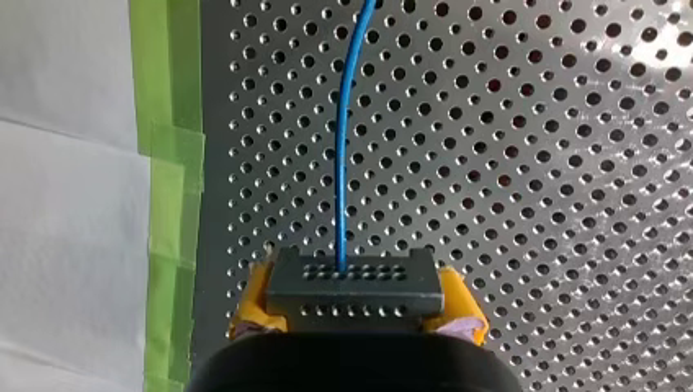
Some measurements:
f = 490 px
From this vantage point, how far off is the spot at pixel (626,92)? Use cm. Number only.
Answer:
29.9
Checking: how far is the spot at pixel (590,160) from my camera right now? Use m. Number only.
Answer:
0.317
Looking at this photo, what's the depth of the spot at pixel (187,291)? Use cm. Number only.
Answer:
40.8
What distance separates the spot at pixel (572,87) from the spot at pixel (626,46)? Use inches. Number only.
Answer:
1.4
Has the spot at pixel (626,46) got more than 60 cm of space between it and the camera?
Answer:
no
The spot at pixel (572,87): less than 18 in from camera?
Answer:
yes
